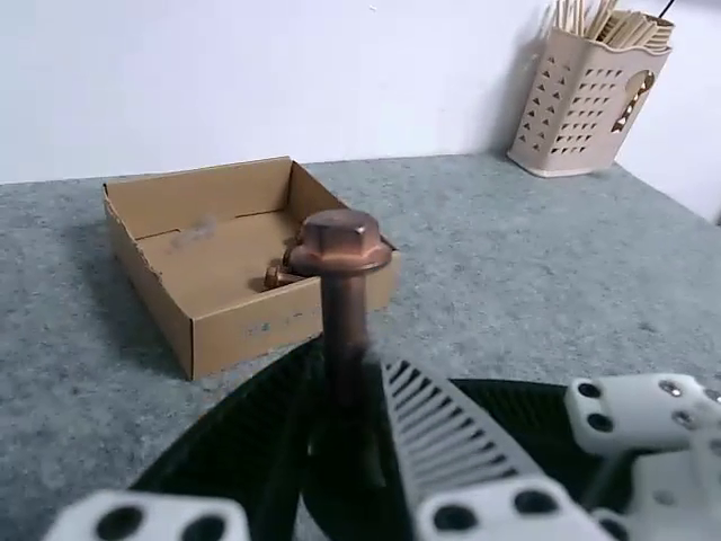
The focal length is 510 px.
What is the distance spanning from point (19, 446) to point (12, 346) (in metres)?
0.074

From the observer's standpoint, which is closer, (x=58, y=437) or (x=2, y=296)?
(x=58, y=437)

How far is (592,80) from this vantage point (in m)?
0.632

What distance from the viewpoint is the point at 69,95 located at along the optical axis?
0.455 meters

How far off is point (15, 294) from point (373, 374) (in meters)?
0.329

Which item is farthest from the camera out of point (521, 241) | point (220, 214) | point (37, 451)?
point (521, 241)

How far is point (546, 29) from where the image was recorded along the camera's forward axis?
25.20 inches

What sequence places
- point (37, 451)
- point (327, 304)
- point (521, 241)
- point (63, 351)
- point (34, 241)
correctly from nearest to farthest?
1. point (327, 304)
2. point (37, 451)
3. point (63, 351)
4. point (34, 241)
5. point (521, 241)

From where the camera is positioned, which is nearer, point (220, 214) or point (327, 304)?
point (327, 304)

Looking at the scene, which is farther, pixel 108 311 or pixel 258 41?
pixel 258 41

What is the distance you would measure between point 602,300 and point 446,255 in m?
0.143

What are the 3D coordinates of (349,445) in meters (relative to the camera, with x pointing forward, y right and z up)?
(0.115, -0.002, -0.040)

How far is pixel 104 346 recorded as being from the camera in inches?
12.83

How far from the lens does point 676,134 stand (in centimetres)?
86.5

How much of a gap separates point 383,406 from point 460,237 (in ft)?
1.346

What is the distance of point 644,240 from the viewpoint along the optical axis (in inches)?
21.91

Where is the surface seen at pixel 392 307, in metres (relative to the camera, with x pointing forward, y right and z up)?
(0.398, 0.025, -0.029)

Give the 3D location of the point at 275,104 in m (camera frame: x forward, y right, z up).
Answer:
(0.543, -0.091, 0.176)

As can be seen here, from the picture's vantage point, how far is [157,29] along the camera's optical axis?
17.89 inches

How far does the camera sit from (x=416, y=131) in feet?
2.107

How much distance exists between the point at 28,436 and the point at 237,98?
36.8 centimetres

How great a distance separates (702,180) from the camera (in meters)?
0.985

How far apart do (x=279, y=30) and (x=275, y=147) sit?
121 mm
